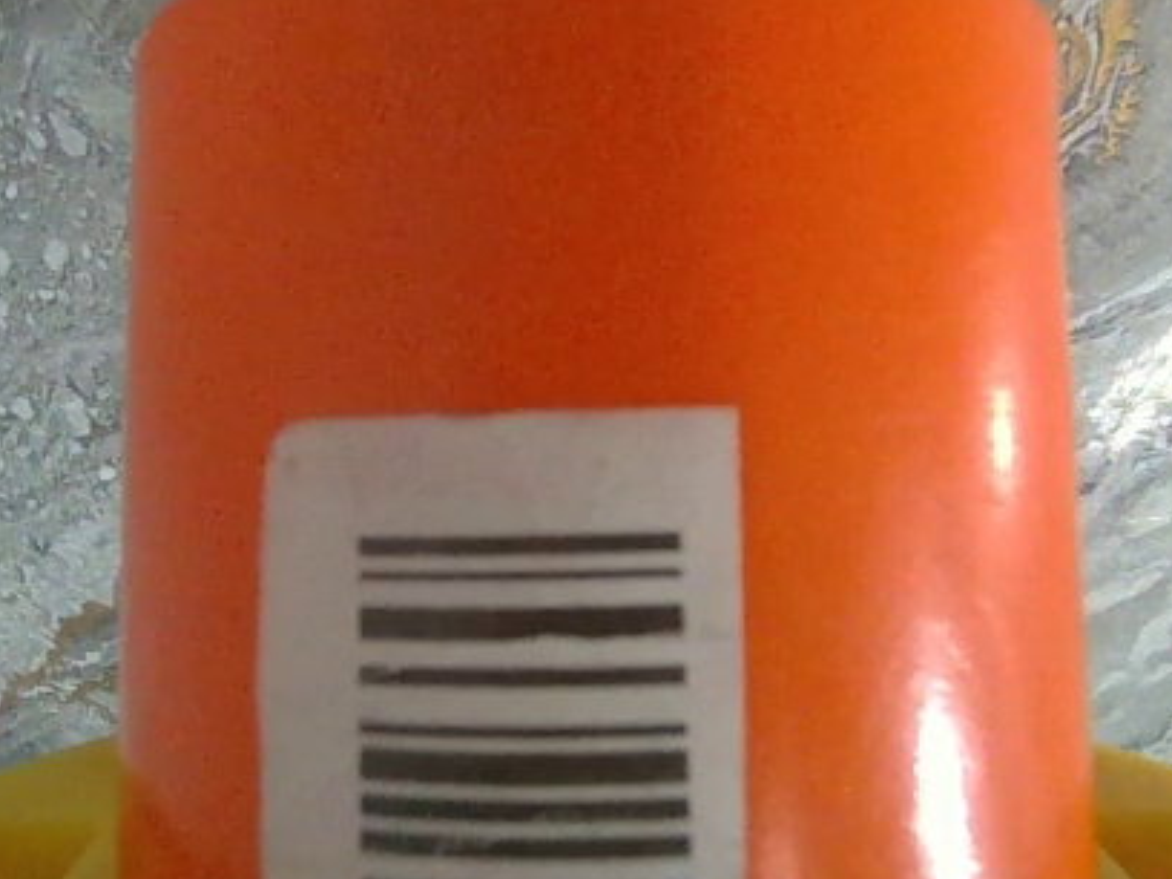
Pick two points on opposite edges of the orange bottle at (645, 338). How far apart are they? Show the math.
Physical span ≈ 5.6 cm
Endpoints: (130, 338), (1067, 338)
Apparent span = 1067 - 130 = 937 px
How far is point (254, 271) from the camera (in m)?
0.060
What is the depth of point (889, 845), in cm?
5.6
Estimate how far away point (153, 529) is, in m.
0.064
